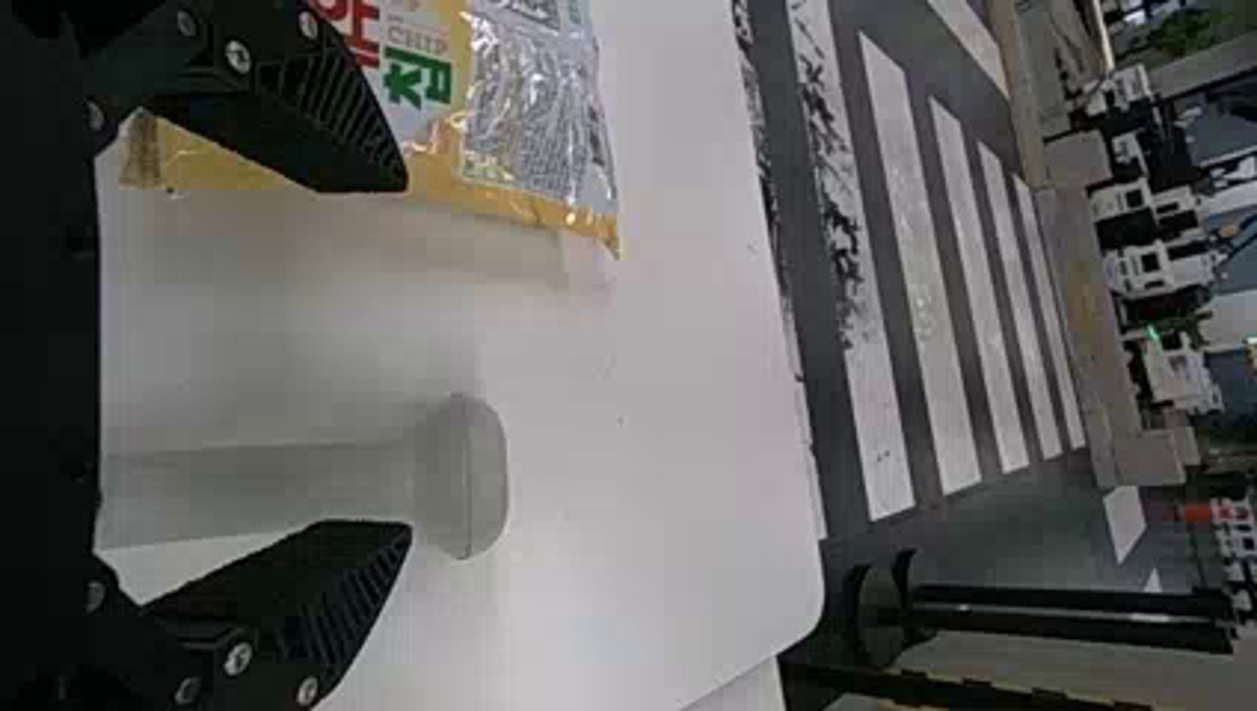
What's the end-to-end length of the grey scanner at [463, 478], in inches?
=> Around 2.6 inches
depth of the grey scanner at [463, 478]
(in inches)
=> Around 9.8 inches
